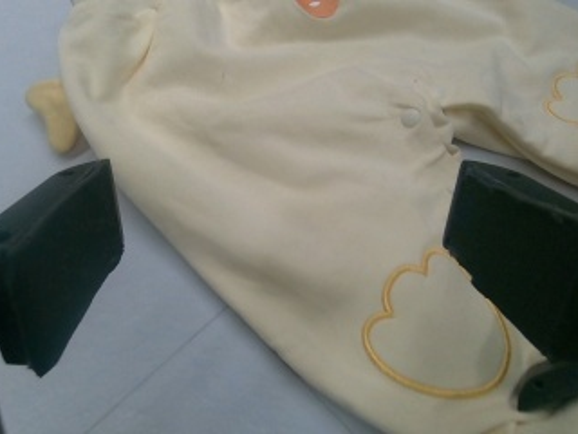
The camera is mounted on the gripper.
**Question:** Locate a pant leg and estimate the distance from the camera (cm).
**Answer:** (x=280, y=163), 19.9 cm

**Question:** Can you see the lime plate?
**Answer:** no

